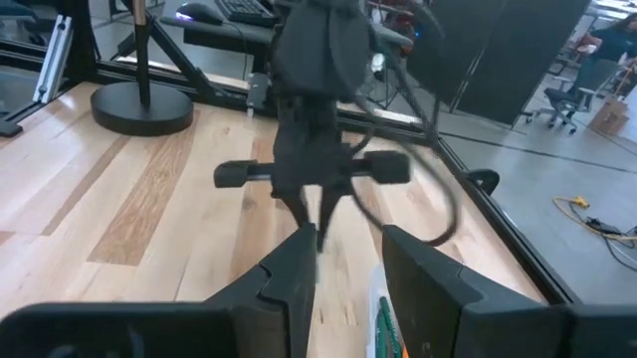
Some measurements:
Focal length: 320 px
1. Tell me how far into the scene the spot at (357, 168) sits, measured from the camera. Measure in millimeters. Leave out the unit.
311
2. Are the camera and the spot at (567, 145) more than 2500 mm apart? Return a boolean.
true
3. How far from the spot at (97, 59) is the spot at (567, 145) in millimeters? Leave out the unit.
5265
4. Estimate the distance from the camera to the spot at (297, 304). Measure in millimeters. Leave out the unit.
67
